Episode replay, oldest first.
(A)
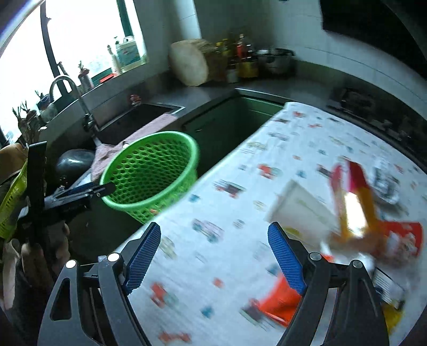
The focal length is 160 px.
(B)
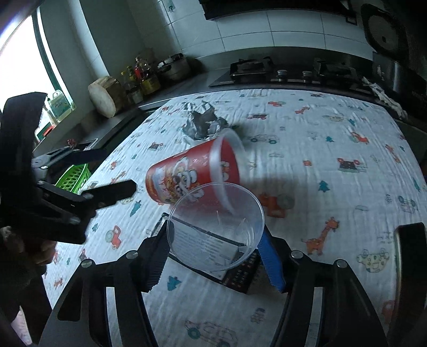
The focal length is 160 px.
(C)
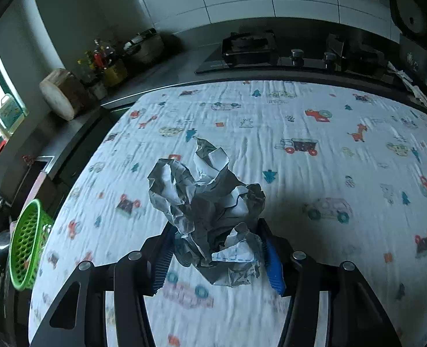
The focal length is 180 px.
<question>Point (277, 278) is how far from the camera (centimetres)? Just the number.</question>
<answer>7</answer>
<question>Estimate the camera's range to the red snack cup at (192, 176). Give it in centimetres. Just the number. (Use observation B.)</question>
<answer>15</answer>
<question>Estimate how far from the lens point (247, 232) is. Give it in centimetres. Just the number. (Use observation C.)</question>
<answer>9</answer>
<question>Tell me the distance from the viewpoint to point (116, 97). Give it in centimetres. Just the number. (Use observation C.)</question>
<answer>60</answer>
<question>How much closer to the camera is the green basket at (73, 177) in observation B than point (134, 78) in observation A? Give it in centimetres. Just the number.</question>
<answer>26</answer>
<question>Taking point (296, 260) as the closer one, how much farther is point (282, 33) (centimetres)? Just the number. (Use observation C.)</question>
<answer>53</answer>
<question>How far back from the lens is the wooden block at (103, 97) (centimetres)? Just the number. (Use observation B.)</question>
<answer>77</answer>
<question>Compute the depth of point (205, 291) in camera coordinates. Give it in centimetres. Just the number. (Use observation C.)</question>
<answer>13</answer>
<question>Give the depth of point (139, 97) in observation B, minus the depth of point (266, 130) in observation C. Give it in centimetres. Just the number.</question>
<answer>63</answer>
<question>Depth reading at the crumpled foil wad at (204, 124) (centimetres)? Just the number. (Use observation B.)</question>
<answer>27</answer>
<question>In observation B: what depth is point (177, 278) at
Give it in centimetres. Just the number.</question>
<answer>15</answer>
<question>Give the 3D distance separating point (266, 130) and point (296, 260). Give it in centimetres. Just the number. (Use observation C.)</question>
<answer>20</answer>
